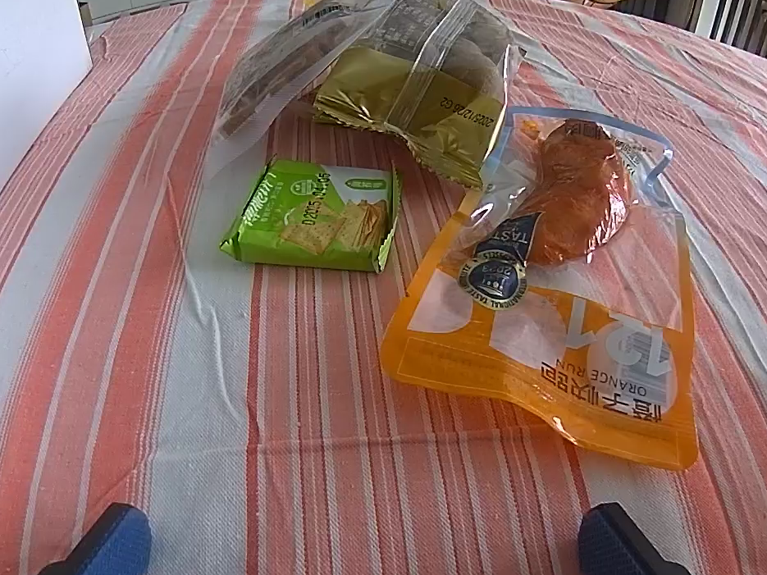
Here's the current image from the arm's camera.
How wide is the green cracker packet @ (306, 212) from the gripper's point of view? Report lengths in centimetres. Just about 5.2 cm.
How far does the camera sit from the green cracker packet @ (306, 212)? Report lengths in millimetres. Roughly 164 mm.
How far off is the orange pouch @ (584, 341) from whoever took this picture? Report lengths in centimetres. 13.5 cm from the camera.
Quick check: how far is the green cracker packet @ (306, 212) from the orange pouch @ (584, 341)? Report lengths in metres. Straight line: 0.098 m.
